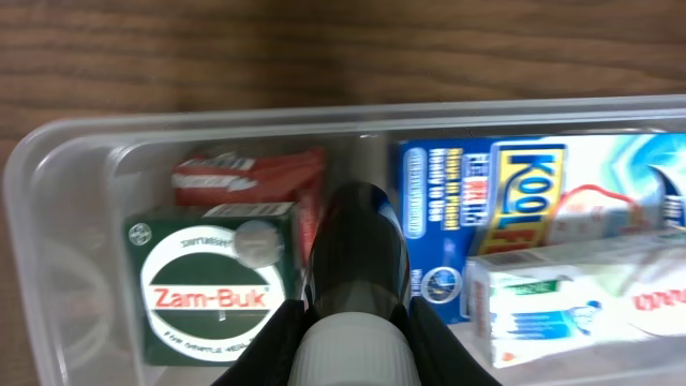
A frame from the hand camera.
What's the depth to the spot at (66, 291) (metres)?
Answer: 0.193 m
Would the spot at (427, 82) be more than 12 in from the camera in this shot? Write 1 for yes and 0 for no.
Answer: 0
